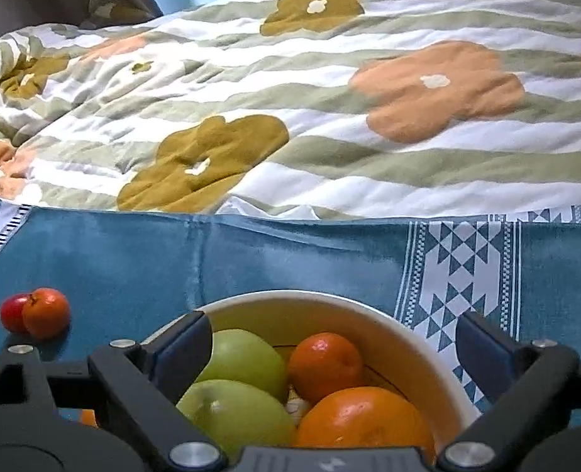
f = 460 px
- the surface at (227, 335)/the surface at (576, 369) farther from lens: the surface at (227, 335)
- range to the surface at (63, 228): 41.1 cm
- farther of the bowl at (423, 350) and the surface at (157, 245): the surface at (157, 245)
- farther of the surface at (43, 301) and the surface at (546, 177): the surface at (546, 177)
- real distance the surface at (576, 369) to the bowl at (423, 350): 12.6 cm
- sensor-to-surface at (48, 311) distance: 31.0 cm
